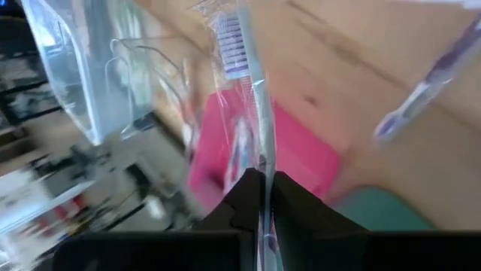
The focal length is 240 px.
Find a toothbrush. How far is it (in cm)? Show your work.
Pixel: (467, 47)
Endpoints: (427, 75), (442, 89)
Span in the image = √((442 - 427)² + (89 - 75)²) = 21 px
Real span ≈ 1.7 cm
Distance from the camera = focal length · real span / span in the image = 240 · 1.7 / 21 = 19.4 cm
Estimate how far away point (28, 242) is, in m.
3.699
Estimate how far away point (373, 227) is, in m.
0.230
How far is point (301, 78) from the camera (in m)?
0.291
